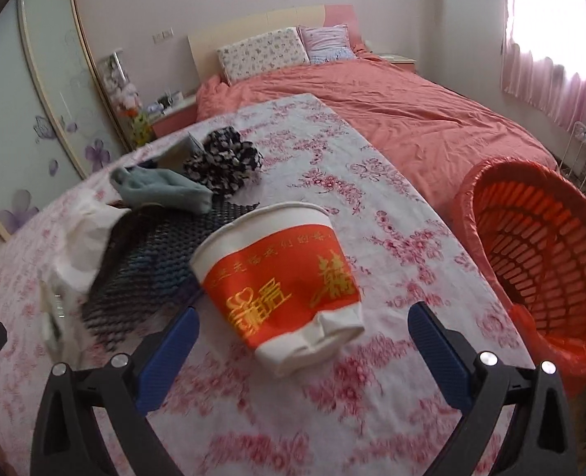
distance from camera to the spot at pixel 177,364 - 3 in
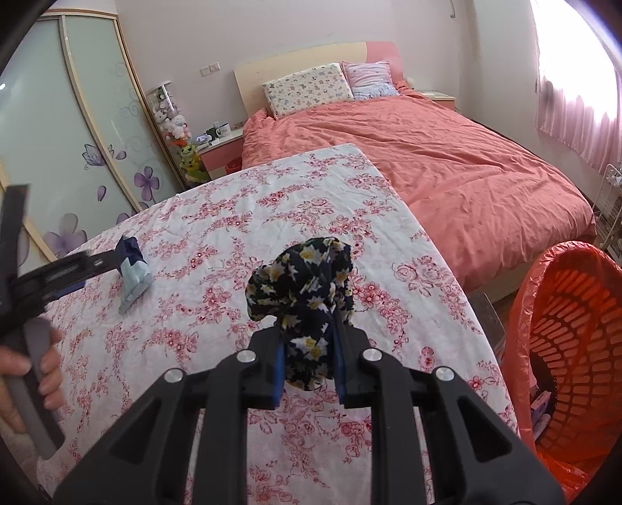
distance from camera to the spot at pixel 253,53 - 59 in
